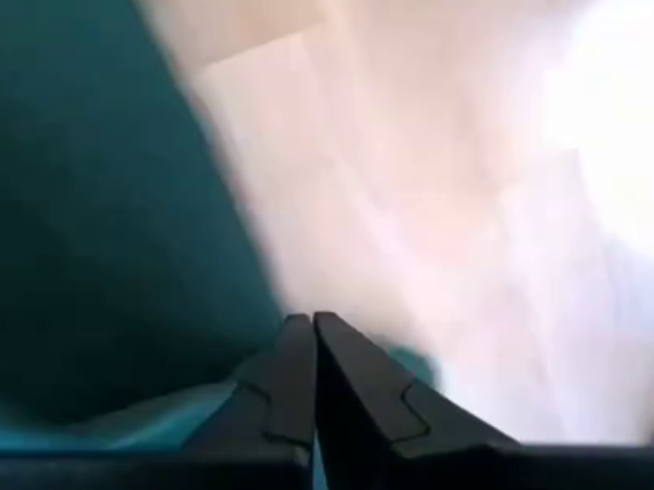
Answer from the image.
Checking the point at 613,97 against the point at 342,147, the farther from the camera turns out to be the point at 613,97.
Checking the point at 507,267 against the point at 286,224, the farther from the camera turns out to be the point at 507,267.
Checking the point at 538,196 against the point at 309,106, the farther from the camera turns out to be the point at 538,196.
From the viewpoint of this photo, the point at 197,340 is 0.16 metres away.
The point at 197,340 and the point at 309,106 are 0.08 metres apart.
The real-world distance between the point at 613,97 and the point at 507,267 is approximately 0.09 metres.
